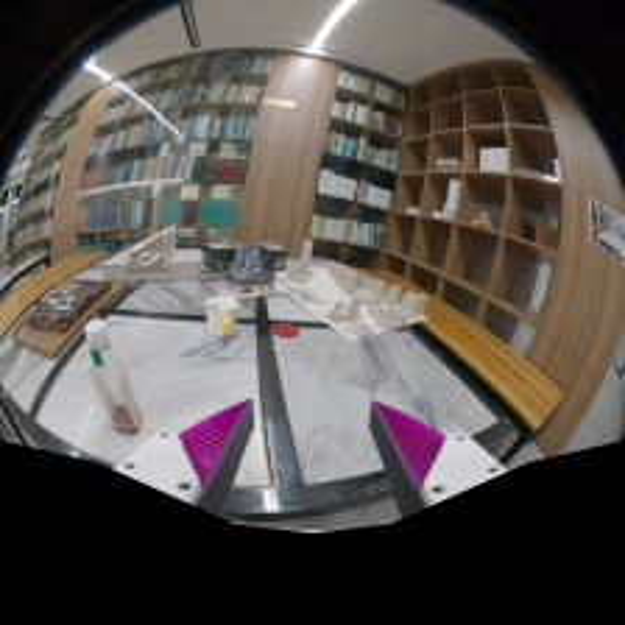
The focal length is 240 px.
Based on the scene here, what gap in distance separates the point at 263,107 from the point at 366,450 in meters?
2.853

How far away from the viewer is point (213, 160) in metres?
1.971

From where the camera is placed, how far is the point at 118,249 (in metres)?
2.039

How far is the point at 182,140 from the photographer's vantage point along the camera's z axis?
5.813 ft

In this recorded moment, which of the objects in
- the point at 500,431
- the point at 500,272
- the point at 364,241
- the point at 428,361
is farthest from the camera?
the point at 364,241

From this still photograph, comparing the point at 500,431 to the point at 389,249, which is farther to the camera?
the point at 389,249

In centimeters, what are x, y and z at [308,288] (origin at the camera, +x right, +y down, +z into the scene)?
(-2.2, -10.8, 114.6)

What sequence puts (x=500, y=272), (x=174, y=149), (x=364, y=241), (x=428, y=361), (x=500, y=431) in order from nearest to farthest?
(x=500, y=431) → (x=428, y=361) → (x=500, y=272) → (x=174, y=149) → (x=364, y=241)

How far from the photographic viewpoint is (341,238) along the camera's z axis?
2.663m

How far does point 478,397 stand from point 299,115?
2783 millimetres

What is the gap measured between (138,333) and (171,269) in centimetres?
52.0

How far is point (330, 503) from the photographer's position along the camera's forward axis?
27.6 centimetres

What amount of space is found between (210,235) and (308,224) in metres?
1.048

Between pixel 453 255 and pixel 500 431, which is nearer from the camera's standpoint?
pixel 500 431

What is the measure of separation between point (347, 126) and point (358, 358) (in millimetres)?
2768

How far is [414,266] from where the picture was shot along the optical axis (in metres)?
2.397

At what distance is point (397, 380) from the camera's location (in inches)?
23.95

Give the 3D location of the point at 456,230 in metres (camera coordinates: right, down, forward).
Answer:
(1.218, -0.693, 1.732)

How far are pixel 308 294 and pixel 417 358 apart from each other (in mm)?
520

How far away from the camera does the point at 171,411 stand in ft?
1.245

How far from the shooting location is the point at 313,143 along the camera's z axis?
2131 millimetres

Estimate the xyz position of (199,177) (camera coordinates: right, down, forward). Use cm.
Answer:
(-115.4, -136.9, 200.7)

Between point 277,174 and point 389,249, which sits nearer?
point 277,174
